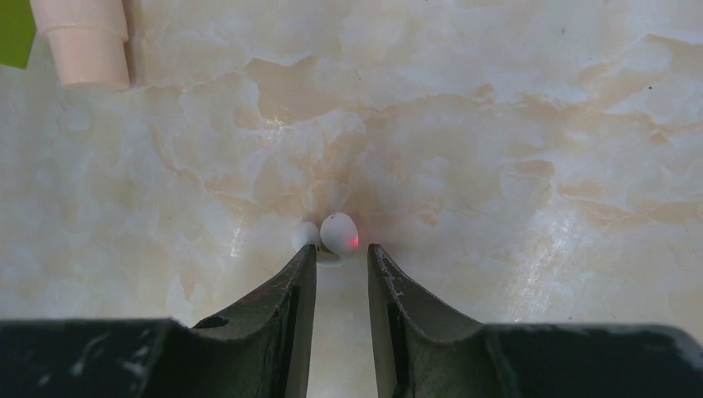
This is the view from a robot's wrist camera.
The point at (150,143) has a depth from the camera of 6.6 inches.
The point at (410,82) has a depth from the camera of 5.6 inches.
The point at (676,149) has a depth from the camera of 5.0 inches.
The point at (259,173) has a depth from the camera of 6.2 inches.
The point at (624,62) has a depth from the camera of 5.0 inches.
The point at (67,100) has a depth from the camera of 6.8 inches.
The camera sees the point at (323,363) at a depth of 6.5 inches.
